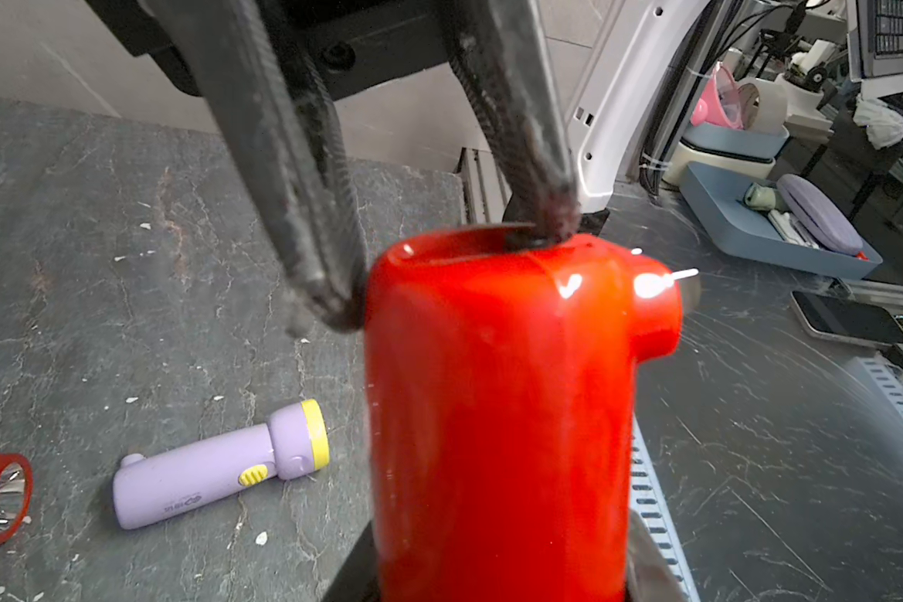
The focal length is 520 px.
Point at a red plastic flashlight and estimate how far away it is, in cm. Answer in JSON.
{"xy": [510, 341], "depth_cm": 5.7}
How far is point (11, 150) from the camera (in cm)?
54.1
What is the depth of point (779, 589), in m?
0.390
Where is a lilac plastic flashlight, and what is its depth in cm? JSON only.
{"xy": [160, 486], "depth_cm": 31.3}
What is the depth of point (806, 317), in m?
0.656
